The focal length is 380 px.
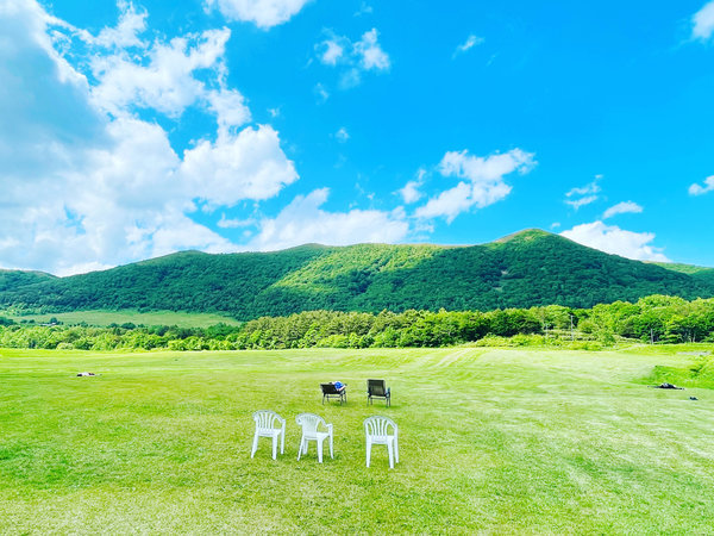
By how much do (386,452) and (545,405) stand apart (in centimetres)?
1069

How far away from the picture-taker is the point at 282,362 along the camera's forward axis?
161ft

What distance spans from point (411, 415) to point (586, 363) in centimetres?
3504

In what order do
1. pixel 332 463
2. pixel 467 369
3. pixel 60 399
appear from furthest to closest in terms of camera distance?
pixel 467 369 → pixel 60 399 → pixel 332 463

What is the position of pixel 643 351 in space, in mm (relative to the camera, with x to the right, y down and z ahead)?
(41705, 12225, 54656)

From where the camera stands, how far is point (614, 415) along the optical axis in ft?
49.5

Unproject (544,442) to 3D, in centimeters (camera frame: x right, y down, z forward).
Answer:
(558, 519, 1116)

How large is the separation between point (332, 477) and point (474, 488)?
3008mm

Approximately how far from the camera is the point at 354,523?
623 centimetres

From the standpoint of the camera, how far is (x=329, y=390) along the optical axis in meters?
16.7

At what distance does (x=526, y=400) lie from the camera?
18.7 m

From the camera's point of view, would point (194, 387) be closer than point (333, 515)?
No

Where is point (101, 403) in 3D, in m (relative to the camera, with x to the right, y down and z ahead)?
(-10.10, 5.35, 14.84)

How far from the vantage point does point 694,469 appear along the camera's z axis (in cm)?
923

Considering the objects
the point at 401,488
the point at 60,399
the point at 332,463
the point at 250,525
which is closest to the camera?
the point at 250,525

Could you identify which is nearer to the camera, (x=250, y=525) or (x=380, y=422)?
(x=250, y=525)

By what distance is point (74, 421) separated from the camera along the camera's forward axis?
473 inches

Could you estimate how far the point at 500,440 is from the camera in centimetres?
1133

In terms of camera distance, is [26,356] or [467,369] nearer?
[467,369]

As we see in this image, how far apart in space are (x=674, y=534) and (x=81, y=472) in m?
11.4

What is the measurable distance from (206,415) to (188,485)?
21.4 ft

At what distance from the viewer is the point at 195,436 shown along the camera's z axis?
36.0 ft

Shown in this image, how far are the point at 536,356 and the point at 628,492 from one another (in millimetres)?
45090
